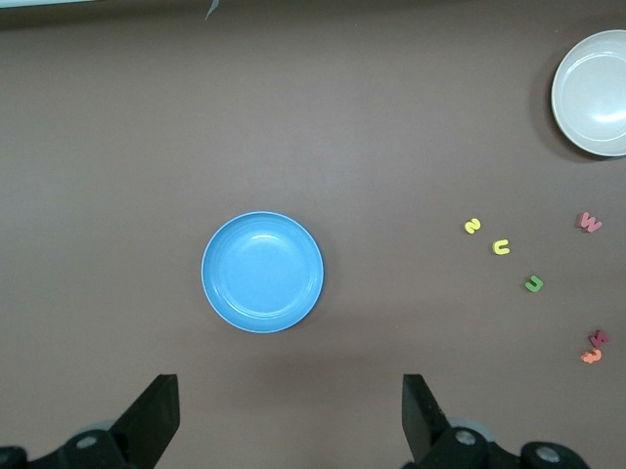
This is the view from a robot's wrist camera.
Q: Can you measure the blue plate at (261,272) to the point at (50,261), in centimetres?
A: about 36.3 centimetres
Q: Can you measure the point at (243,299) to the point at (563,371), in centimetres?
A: about 55.7 centimetres
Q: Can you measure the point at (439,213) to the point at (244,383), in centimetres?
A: about 43.8 centimetres
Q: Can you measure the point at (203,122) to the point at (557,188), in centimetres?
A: about 59.7 centimetres
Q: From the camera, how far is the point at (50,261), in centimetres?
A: about 64.1 centimetres
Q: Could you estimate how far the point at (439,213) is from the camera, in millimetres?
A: about 629 millimetres
